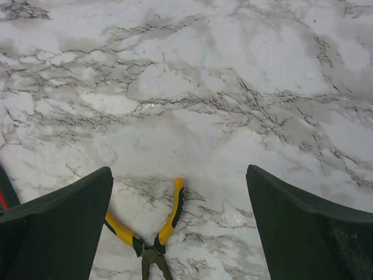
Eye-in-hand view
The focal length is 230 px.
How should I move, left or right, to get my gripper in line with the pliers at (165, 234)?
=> left
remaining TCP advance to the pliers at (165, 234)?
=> 1.1 centimetres
